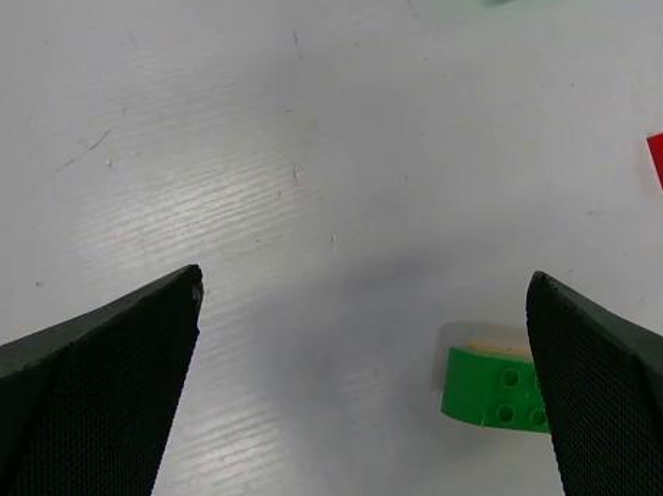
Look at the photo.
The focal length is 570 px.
the green brick at column 492, row 390 from gripper fingertips = 0.136m
